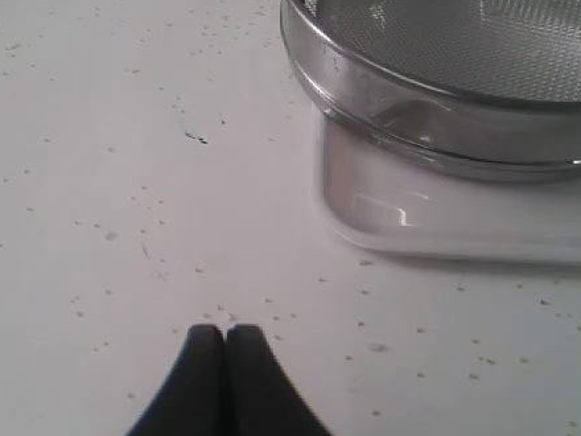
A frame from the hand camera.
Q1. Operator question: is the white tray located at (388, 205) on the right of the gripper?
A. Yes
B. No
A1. A.

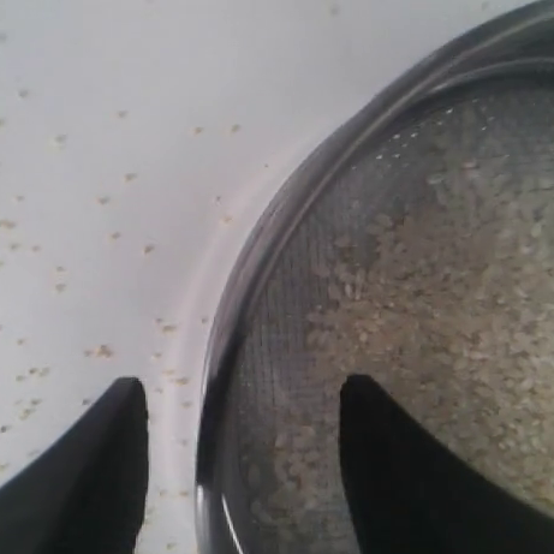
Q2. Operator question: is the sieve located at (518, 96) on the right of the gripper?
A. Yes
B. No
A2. A.

